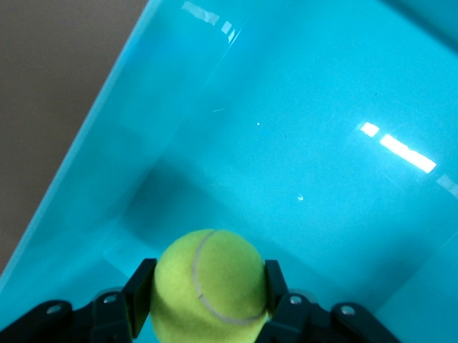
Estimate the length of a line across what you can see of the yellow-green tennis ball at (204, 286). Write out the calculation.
True size ≈ 5.4 cm
Endpoints: (152, 286), (265, 286)
Size in the image = 265 - 152 = 113 px
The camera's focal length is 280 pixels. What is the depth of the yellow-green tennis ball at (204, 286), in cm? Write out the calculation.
Distance from the camera = focal length · true size / size in the image = 280 · 5.4 / 113 = 13.4 cm
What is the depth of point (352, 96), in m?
0.198
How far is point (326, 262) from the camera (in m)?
0.223
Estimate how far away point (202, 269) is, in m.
0.125
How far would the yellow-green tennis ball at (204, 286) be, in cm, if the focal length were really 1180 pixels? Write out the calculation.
Distance from the camera = focal length · true size / size in the image = 1180 · 5.4 / 113 = 56.4 cm
